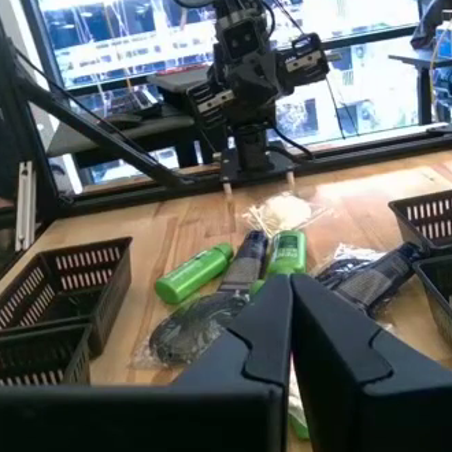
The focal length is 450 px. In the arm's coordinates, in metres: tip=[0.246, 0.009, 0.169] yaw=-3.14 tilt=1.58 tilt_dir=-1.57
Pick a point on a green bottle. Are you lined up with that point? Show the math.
Green bottle: at (206, 266)
Going straight down, the gripper lands: below the picture
Error right in the picture ≈ -0.090 m
Error up in the picture ≈ 0.331 m
Picture right, in the arm's axes = (cos(yaw), sin(yaw)) = (cos(-3.14), sin(-3.14)) = (-1.000, -0.002)
Picture up, in the arm's axes = (-sin(yaw), cos(yaw)) = (0.002, -1.000)
Move = error right · picture right + error up · picture up = -0.090 · (-1.000, -0.002) + 0.331 · (0.002, -1.000) = (0.091, -0.331) m
Target = tip + move = (0.246, 0.009) + (0.091, -0.331) = (0.337, -0.322) m
Length of the move = √(0.091² + (-0.331)²) = 0.343 m
Lined up (within 0.02 m)? 0.343 ≥ 0.02, so no
